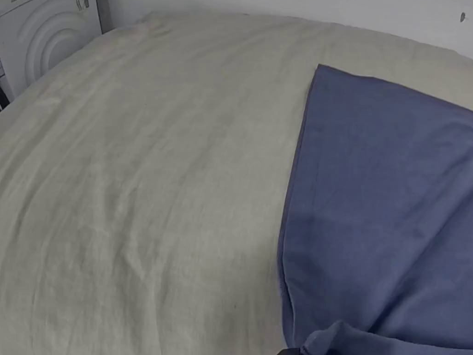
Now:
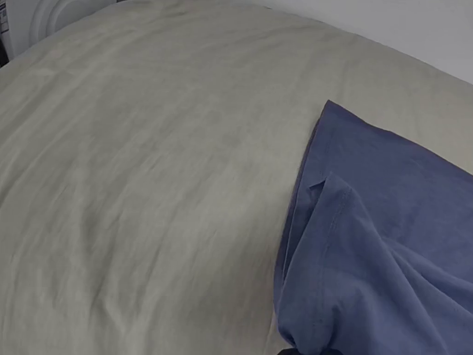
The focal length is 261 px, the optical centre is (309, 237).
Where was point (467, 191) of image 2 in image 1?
[453, 134]
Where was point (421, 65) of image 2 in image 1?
[400, 40]
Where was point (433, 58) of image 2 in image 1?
[411, 32]
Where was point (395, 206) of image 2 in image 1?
[381, 148]
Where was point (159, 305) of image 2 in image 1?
[174, 249]
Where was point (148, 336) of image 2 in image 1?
[164, 275]
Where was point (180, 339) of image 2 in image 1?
[194, 272]
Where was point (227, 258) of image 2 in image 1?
[231, 204]
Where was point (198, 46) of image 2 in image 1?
[187, 55]
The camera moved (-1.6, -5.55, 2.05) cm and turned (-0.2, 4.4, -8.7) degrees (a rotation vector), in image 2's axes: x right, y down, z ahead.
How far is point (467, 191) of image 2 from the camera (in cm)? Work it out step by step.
In image 1: (453, 134)
Lens distortion: too large to triangulate
Depth ~ 31.4 cm
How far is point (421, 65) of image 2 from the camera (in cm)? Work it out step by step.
In image 1: (400, 40)
Lens distortion: too large to triangulate
Depth ~ 70.6 cm
